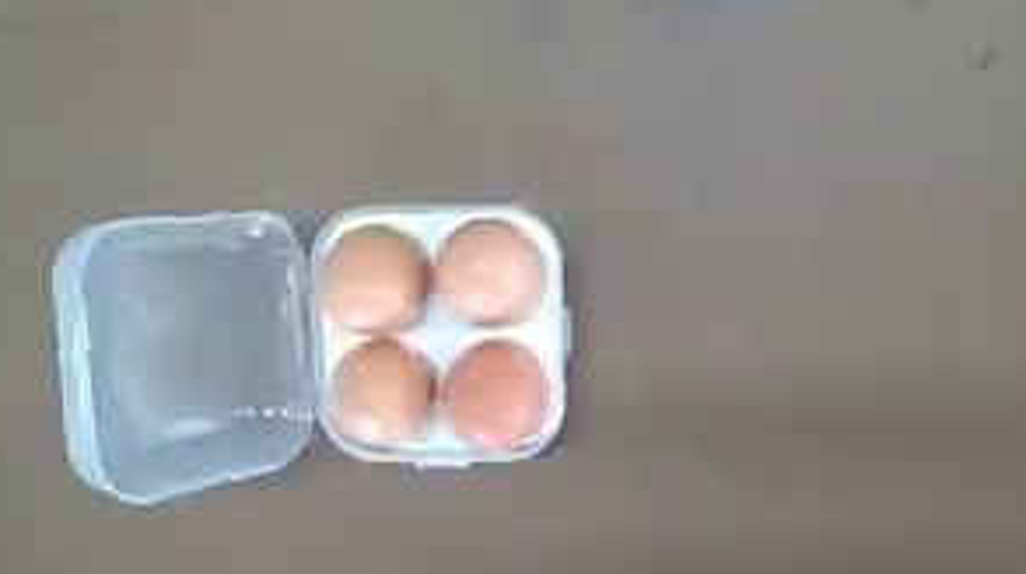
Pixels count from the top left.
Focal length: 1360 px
the orange-brown egg at (379, 264) z-depth (inches):
20.6
the orange-brown egg at (379, 264)_width (inches):
1.5
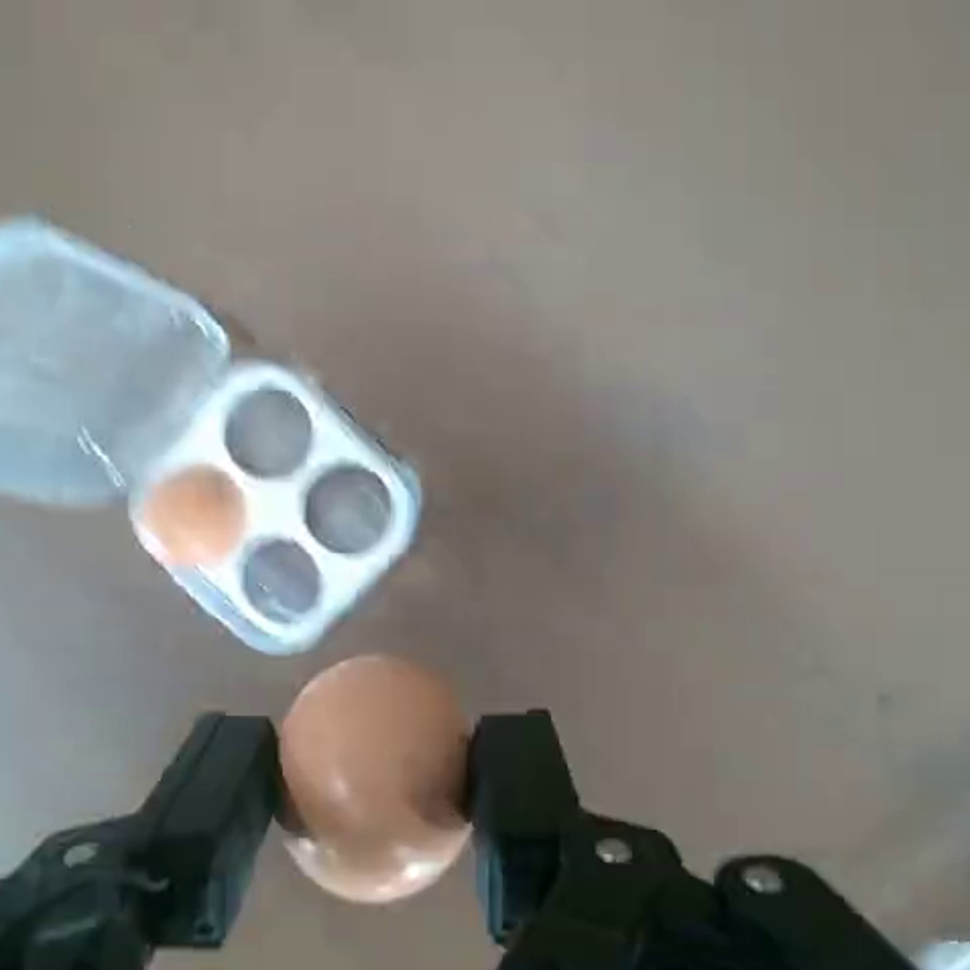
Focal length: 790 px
the egg at (188, 519) z-depth (inches):
12.7
the egg at (188, 519)_width (inches):
1.7
